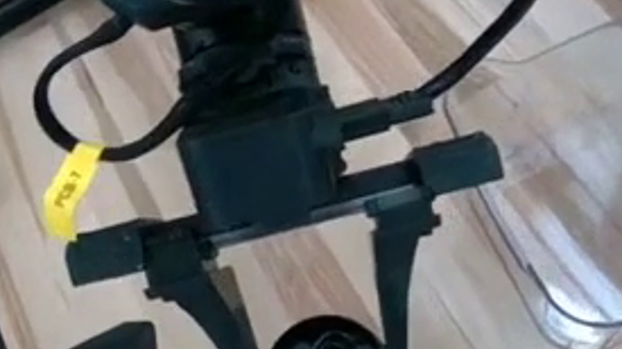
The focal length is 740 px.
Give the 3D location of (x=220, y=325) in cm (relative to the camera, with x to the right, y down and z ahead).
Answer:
(-3.8, 6.4, 30.9)

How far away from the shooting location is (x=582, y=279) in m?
0.46

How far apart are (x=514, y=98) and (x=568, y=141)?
0.05 m

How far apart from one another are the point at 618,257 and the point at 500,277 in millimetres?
75

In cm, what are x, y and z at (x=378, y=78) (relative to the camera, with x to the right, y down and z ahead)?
(5.2, -7.2, 56.0)

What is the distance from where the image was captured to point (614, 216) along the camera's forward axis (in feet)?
1.55

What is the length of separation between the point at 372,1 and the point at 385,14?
18 mm

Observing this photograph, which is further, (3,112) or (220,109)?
(3,112)

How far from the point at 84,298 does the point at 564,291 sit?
33.3 cm

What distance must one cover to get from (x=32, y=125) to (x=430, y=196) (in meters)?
0.42

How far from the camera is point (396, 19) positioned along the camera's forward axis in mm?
581

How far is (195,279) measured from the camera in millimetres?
302

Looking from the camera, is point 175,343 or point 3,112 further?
point 3,112

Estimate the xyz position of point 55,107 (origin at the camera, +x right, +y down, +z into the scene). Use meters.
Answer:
(-0.210, -0.054, 0.616)

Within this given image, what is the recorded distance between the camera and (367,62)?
0.57 metres

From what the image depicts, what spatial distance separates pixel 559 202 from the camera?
1.587ft

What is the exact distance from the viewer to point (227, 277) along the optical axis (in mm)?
330

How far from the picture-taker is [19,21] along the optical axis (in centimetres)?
66.5

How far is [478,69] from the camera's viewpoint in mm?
544

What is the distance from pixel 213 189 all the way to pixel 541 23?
0.35 m

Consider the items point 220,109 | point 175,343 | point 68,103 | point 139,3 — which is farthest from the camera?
point 68,103

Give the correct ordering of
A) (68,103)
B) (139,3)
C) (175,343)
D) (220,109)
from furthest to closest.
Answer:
1. (68,103)
2. (175,343)
3. (220,109)
4. (139,3)
